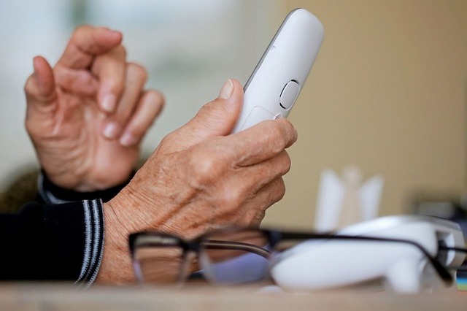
breadth of the white cordless phone: 4.0 centimetres.
the eyeglasses lens located at 236,257 grasp width: 4.3 centimetres.
foreground pick, the eyeglasses lens located at 236,257 vs the white cordless phone: The eyeglasses lens.
